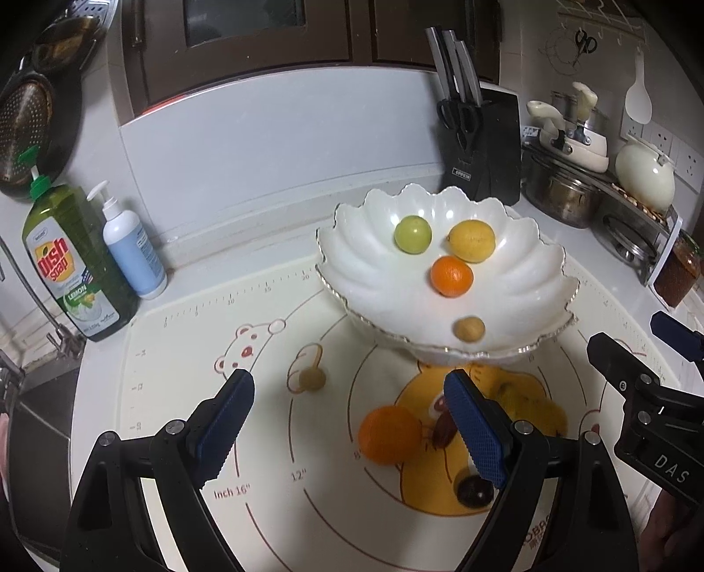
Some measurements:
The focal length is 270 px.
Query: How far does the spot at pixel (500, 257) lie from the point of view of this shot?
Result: I'd estimate 32.0 centimetres.
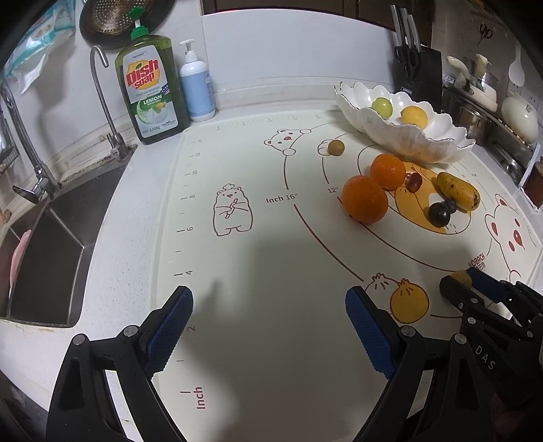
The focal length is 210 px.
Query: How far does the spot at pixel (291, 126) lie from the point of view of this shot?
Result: I'd estimate 33.8 centimetres.
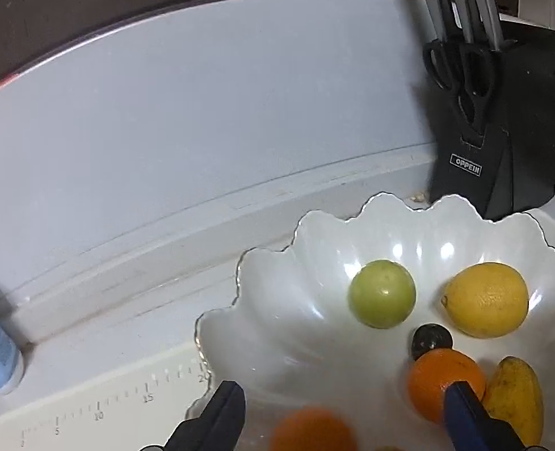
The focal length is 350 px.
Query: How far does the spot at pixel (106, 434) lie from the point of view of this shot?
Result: I'd estimate 21.0 centimetres.
